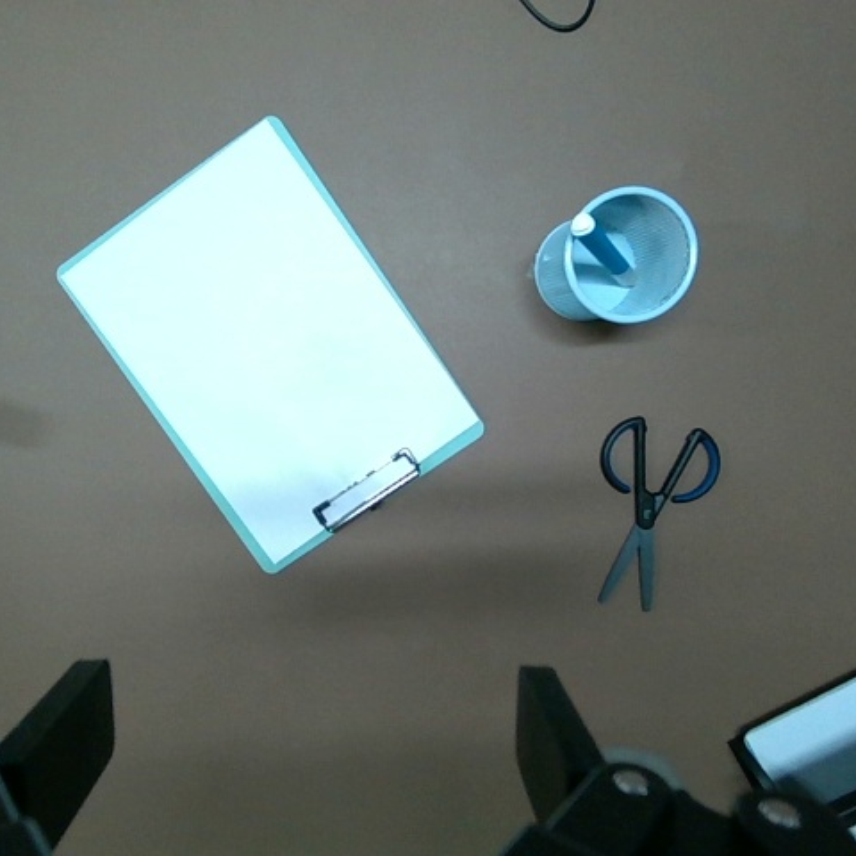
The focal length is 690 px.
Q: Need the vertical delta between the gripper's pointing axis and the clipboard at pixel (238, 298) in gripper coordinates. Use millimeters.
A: up: 120 mm
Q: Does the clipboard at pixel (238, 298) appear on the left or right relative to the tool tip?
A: left
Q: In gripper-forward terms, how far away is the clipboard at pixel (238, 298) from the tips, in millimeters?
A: about 416 mm
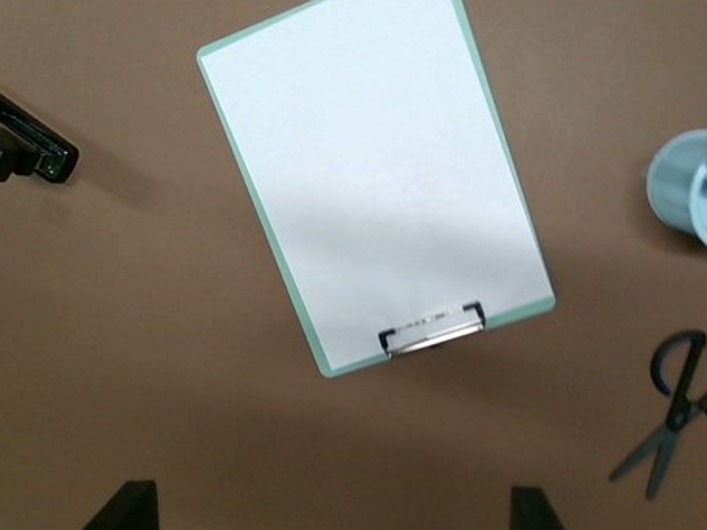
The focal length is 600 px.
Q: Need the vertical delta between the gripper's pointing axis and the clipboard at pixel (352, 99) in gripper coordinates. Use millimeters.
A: up: 171 mm
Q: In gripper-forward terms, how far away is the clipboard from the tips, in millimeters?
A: about 360 mm
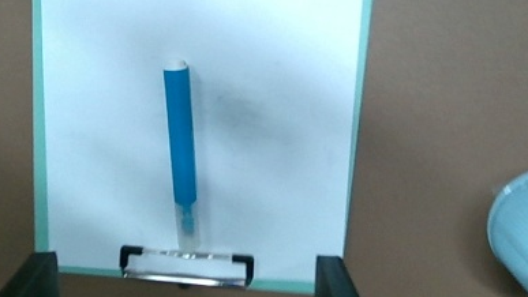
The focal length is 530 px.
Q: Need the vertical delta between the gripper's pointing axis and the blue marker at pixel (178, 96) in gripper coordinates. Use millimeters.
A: up: 31 mm
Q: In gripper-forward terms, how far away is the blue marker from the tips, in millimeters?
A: about 184 mm
